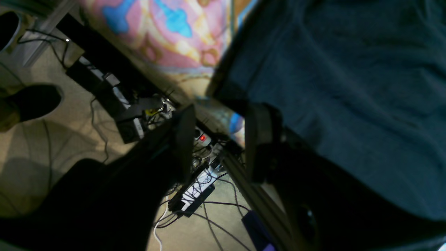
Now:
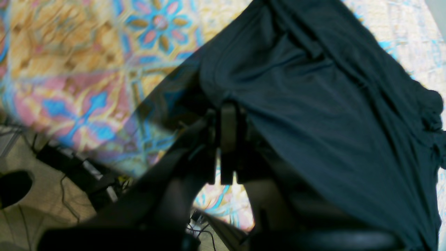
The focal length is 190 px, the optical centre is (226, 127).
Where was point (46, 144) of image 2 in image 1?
[77, 60]
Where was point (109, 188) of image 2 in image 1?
[136, 120]
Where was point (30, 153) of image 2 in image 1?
[59, 68]
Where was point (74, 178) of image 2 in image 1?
[103, 102]
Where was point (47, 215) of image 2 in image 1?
[76, 134]
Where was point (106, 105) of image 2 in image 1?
out of view
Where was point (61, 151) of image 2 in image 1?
[91, 71]
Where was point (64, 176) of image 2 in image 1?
[94, 99]
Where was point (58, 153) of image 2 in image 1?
[89, 73]
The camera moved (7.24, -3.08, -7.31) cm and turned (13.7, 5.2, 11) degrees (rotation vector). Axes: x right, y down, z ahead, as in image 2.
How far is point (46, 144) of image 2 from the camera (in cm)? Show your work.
In image 1: (77, 60)
Lens distortion: small
With the camera's turn undone = (77, 60) rotated by (-13.7, -5.2, -11) degrees = (47, 136)
Shift in y = 136 - 144 = -8 px, too small to triangulate
Depth ≈ 73.1 cm
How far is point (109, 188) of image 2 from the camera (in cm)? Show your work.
In image 1: (136, 120)
Lens distortion: small
With the camera's turn undone = (136, 120) rotated by (-13.7, -5.2, -11) degrees = (115, 187)
Shift in x = 115 - 109 = 6 px, too small to triangulate
Depth ≈ 79.4 cm
